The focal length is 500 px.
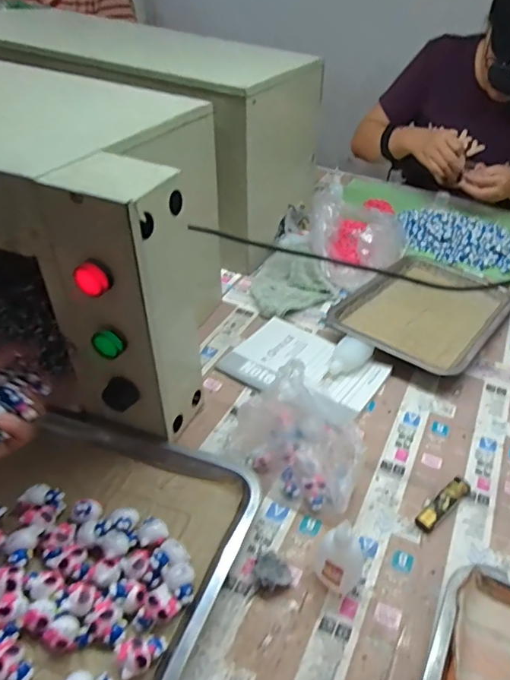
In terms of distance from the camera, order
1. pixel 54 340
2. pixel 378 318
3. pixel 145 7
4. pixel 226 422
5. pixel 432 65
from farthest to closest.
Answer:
1. pixel 145 7
2. pixel 432 65
3. pixel 378 318
4. pixel 54 340
5. pixel 226 422

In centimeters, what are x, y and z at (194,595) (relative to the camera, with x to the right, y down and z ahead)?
(-4.9, 21.5, 41.3)

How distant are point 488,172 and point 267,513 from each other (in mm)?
848

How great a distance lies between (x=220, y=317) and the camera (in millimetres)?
748

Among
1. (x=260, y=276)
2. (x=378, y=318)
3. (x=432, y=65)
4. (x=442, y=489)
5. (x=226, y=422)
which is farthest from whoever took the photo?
(x=432, y=65)

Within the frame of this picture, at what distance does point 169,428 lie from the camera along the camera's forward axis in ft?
1.789

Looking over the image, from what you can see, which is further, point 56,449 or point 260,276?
point 260,276

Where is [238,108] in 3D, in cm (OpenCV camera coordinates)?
(-1.6, -30.6, 70.3)

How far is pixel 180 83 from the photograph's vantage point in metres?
0.735

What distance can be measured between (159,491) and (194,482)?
3.6 centimetres

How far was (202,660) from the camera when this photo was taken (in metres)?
0.385

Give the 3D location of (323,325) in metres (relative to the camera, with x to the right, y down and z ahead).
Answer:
(0.104, -0.019, 0.730)

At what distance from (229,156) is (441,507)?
556 mm

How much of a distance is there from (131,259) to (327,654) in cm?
35.5

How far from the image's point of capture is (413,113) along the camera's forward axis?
1.061m

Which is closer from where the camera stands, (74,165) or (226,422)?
(74,165)

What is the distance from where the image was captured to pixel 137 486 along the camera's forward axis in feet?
1.678

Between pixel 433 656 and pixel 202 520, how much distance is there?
236 millimetres

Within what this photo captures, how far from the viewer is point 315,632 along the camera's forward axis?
39.8cm

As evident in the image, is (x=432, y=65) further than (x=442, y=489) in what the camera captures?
Yes

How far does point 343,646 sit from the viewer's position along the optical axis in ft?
1.269

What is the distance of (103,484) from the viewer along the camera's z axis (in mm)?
514

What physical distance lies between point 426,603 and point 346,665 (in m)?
0.091
